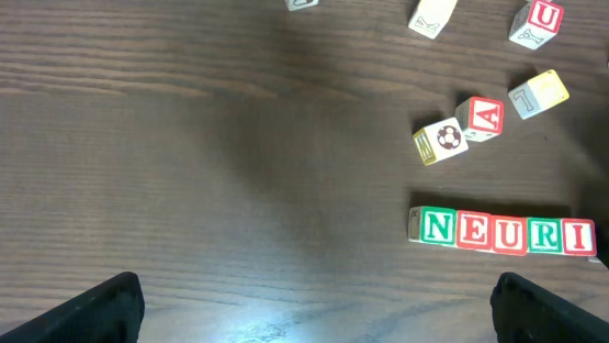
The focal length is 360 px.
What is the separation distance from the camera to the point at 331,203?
0.314 meters

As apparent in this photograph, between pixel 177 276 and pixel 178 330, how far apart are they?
0.140ft

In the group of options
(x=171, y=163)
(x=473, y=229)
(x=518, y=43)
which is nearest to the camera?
(x=473, y=229)

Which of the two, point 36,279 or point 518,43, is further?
point 518,43

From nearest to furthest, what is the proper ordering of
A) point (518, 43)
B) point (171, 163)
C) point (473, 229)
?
point (473, 229) → point (171, 163) → point (518, 43)

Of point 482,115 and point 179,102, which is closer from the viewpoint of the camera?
point 482,115

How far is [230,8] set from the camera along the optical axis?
0.339m

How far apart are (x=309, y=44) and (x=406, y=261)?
21.7 centimetres

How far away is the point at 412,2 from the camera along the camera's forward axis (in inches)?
13.73

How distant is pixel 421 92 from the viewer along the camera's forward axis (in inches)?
13.15

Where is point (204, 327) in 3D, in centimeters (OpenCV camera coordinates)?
(-8.2, 12.7, 29.4)

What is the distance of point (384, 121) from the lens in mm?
328

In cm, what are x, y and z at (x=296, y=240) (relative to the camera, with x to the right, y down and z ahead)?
(-0.6, 5.9, 30.8)

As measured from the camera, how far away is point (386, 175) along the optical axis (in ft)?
1.050

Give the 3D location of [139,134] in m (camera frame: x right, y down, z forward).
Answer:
(-0.145, -0.032, 0.317)

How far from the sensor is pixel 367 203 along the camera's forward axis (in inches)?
12.41

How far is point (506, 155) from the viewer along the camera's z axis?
32.8 cm

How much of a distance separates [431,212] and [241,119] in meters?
0.182

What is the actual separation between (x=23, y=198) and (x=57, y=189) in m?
0.028

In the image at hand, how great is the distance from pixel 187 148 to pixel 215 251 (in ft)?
0.303

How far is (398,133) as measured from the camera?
0.327m

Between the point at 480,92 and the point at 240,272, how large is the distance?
10.87 inches
